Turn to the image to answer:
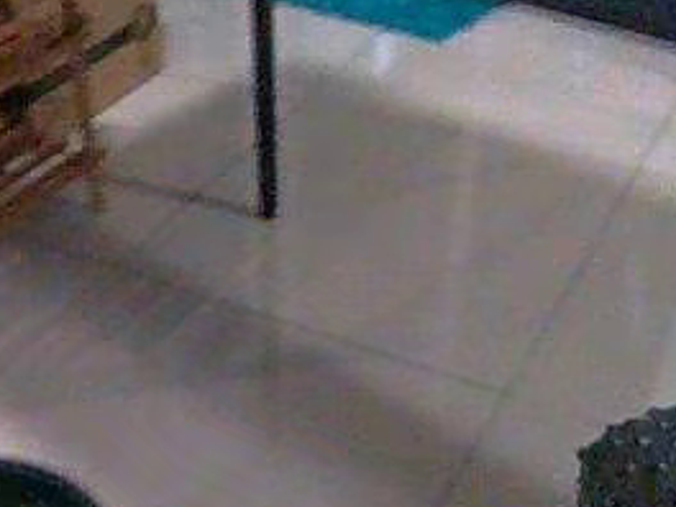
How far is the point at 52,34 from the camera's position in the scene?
1378mm

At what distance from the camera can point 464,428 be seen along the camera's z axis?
111.6cm

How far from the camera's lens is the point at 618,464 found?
105 mm

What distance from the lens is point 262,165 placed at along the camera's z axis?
55.53 inches

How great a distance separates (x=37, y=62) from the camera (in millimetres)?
1334

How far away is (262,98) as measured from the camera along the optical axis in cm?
136.0

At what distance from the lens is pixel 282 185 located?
4.942 ft
